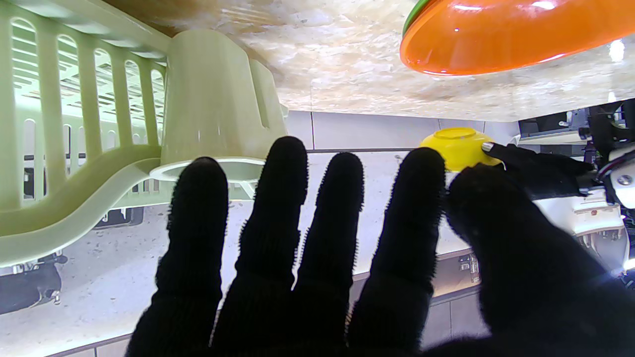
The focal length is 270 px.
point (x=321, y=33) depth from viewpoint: 304 millimeters
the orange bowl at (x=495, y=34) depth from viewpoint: 251 millimeters
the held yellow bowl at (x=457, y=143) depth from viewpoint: 452 millimeters
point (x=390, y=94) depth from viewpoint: 547 millimeters
